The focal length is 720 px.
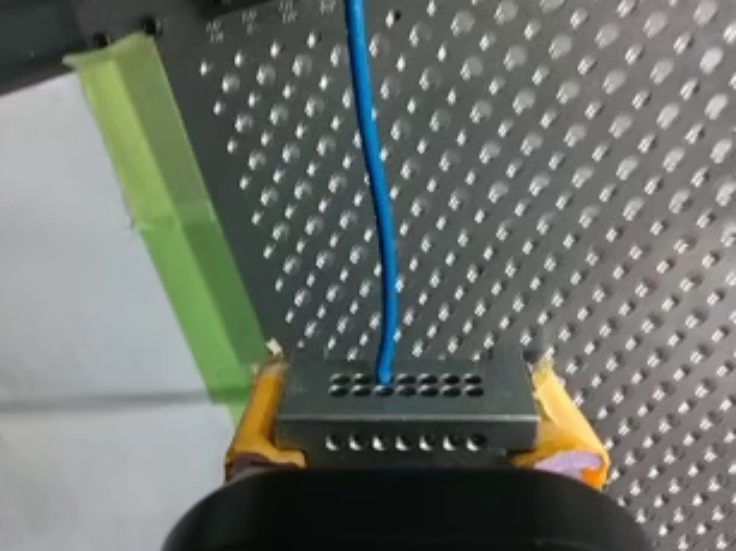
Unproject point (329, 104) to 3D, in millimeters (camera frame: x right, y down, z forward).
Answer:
(-19, -84, 356)

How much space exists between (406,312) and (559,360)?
85 millimetres

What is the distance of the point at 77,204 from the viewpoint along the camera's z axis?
0.422m

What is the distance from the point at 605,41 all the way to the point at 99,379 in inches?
14.21

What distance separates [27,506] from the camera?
1.795 feet

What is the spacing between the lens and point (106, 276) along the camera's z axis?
1.433ft

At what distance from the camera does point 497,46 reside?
0.324 m

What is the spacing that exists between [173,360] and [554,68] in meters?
0.279

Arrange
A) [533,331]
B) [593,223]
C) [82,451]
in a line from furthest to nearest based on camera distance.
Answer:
[82,451] > [533,331] > [593,223]

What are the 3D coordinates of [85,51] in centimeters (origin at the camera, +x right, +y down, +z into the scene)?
(-14.7, -11.6, 38.4)

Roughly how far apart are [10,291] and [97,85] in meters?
0.157

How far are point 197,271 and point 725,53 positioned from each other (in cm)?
28.7

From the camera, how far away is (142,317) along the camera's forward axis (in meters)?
0.441

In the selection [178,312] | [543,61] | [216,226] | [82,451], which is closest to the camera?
[543,61]

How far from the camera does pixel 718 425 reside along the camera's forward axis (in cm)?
36.5

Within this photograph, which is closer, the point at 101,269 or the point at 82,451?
the point at 101,269

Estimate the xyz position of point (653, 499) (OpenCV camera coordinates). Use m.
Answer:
(0.157, 0.124, 0.392)

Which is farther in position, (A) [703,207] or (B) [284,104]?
(B) [284,104]

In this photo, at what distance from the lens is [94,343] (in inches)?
18.14

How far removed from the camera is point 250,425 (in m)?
0.119

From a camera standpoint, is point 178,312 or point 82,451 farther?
point 82,451

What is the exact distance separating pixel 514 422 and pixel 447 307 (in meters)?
0.273

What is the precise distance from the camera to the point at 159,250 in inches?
16.45
